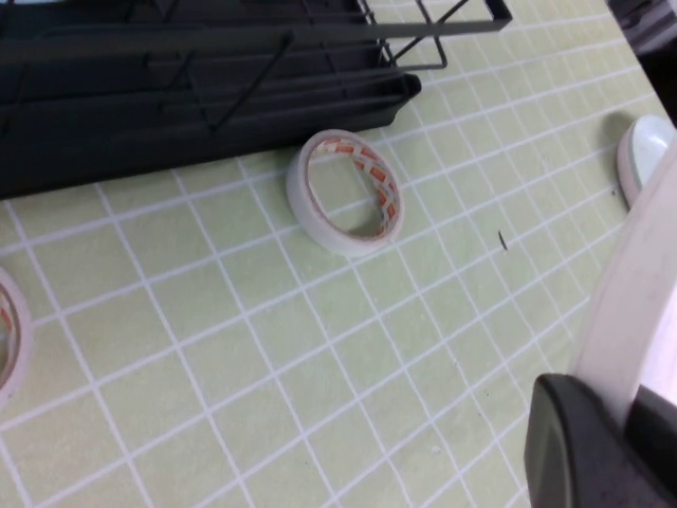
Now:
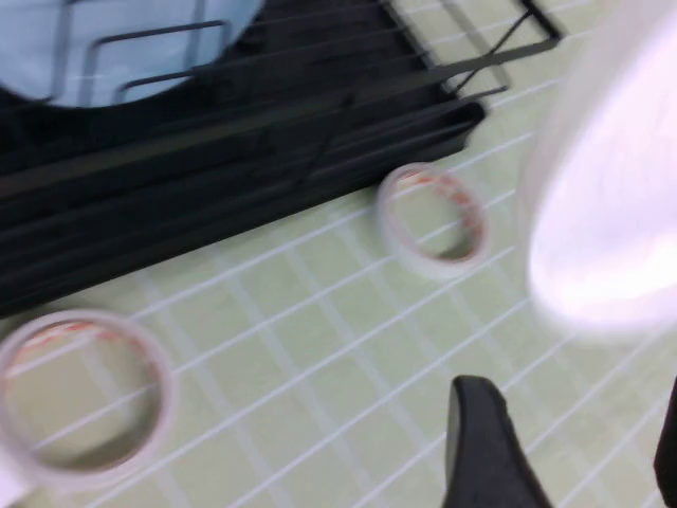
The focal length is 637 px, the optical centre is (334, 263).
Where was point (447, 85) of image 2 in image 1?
[388, 51]
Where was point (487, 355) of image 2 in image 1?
[380, 341]
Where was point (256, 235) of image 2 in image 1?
[153, 180]
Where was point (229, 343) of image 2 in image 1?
[103, 298]
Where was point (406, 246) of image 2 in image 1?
[316, 217]
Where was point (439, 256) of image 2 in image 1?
[348, 232]
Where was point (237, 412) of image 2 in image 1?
[103, 376]
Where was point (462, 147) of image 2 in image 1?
[389, 122]
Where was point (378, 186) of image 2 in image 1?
[297, 148]
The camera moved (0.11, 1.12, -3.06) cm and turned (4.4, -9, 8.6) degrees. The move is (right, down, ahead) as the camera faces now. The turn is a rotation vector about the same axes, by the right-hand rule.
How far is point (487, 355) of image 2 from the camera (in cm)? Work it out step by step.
Match in image 1: (380, 341)
Lens distortion: small
With the camera's turn undone = (380, 341) rotated by (-4.4, 9, -8.6) degrees = (499, 378)
Shift in y = 378 - 355 = 23 px
Pixels from centre = 378 - 263 = 115 px
Depth = (focal length · move down - pixels from centre · move ahead) / shift = (637 · 1.12 - 115 · (-3.06)) / 23 = (713.44 - (-351.9)) / 23 = 1065.34 / 23 = 46.3 cm
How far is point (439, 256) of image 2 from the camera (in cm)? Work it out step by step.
Match in image 1: (348, 232)
Lens distortion: small
With the camera's turn undone = (348, 232) rotated by (-4.4, 9, -8.6) degrees = (448, 271)
Shift in y = 271 - 256 = 15 px
Pixels from centre = 271 - 263 = 8 px
Depth = (focal length · move down - pixels from centre · move ahead) / shift = (637 · 1.12 - 8 · (-3.06)) / 15 = (713.44 - (-24.48)) / 15 = 737.92 / 15 = 49.2 cm
